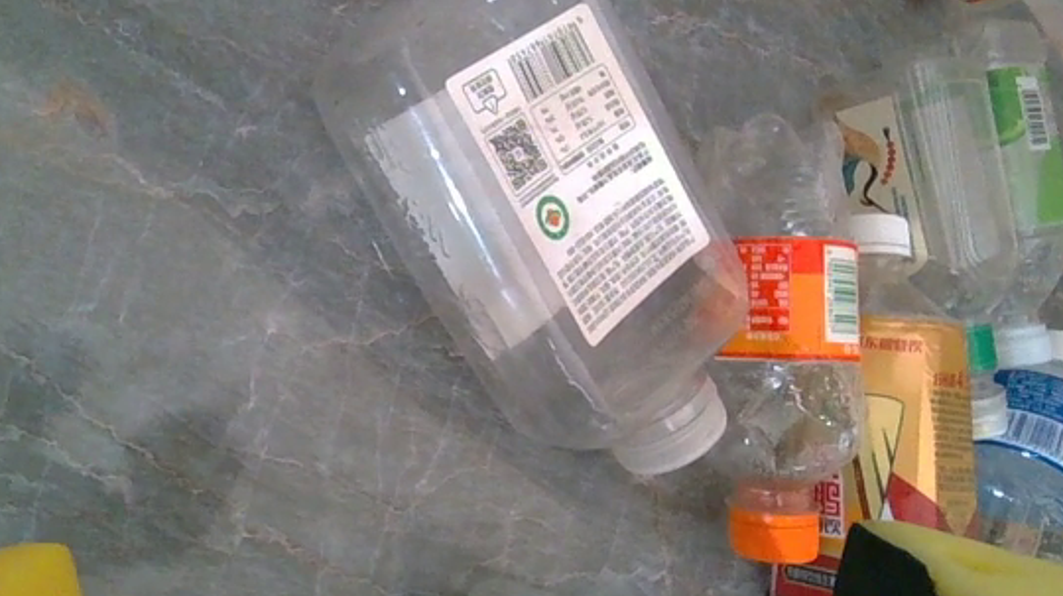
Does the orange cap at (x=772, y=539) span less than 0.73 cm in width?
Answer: no
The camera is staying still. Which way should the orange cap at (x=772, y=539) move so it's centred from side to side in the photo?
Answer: left
